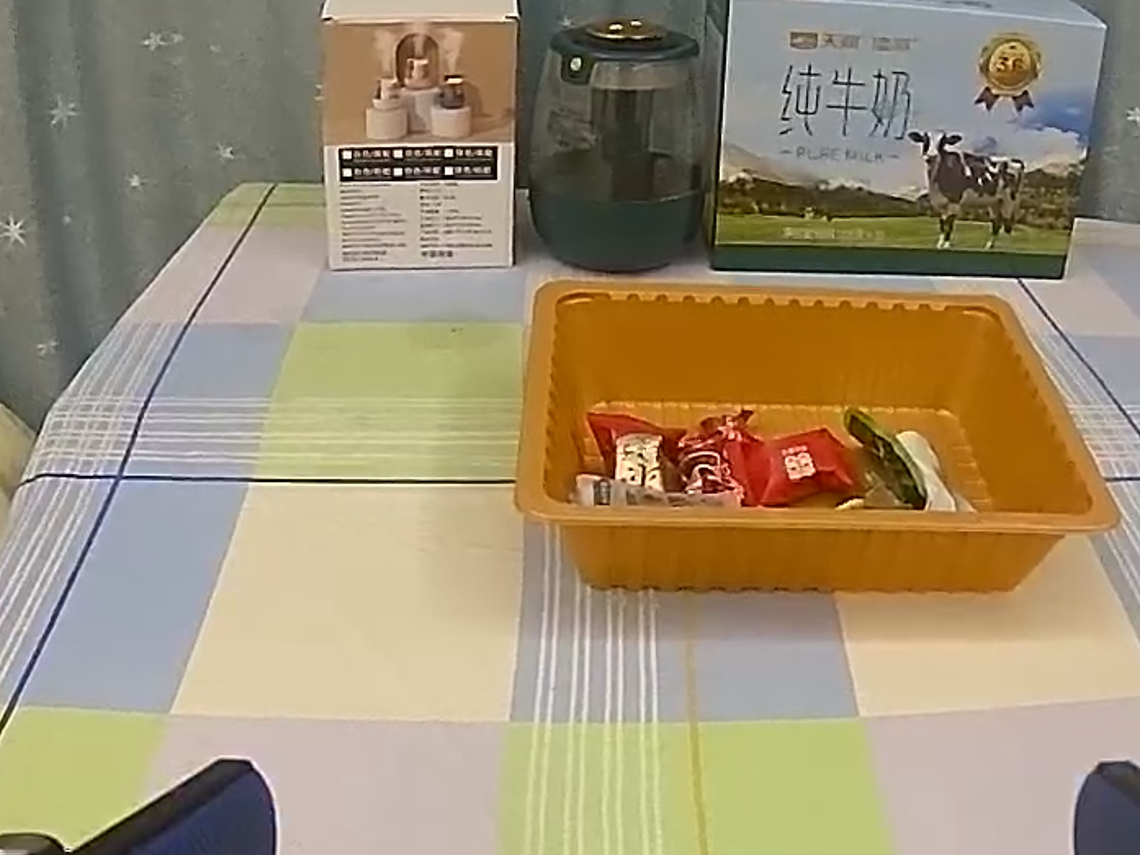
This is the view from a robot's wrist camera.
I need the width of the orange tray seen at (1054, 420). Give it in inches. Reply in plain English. The orange tray seen at (1054, 420) is approximately 10.8 in in width.
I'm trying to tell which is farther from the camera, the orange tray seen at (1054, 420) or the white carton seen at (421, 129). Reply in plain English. Of the orange tray seen at (1054, 420) and the white carton seen at (421, 129), the one with the larger depth is the white carton.
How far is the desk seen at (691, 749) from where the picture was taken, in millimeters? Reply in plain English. The desk seen at (691, 749) sits 489 mm from the camera.
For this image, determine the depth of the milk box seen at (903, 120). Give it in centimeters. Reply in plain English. The milk box seen at (903, 120) lies at roughly 82.2 cm from the camera.
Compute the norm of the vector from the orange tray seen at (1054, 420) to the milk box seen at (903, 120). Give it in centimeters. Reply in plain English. The 3D distance between the orange tray seen at (1054, 420) and the milk box seen at (903, 120) comes to 31.7 cm.
